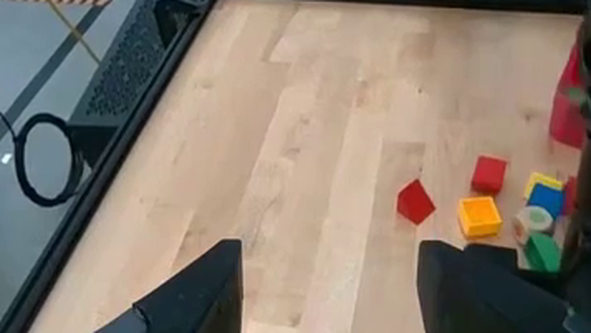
fingertip approach offset of the green brick at (540, 247): 34.1 cm
the green brick at (540, 247) side-to-side offset from the fingertips: 22.4 cm right
